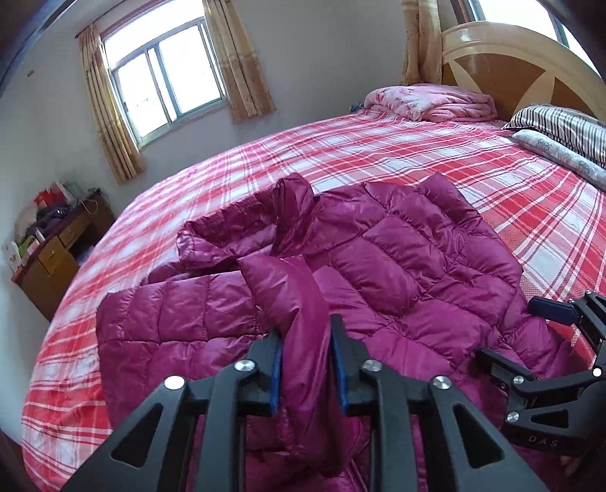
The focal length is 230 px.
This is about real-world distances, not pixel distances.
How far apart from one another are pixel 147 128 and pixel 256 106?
1081 mm

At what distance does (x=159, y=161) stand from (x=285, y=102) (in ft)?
4.122

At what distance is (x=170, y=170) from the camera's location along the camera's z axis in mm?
1768

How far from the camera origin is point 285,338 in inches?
3.59

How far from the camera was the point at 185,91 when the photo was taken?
146.6cm

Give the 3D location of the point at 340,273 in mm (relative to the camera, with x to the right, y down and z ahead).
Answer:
(31, 12, 202)

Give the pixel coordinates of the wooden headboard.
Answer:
(511, 76)

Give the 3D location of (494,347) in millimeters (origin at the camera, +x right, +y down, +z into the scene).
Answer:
(143, 67, 123)

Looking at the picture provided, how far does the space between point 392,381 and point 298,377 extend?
1.42 inches

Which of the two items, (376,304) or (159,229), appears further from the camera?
(159,229)

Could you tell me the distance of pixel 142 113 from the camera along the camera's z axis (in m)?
1.451

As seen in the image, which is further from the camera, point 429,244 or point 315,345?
point 429,244

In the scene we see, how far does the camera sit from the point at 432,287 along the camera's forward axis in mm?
172

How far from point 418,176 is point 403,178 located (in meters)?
0.029

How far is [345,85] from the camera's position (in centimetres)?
165.9

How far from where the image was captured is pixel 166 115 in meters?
1.515

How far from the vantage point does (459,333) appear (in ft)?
0.429

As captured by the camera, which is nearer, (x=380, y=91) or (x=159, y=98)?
(x=380, y=91)
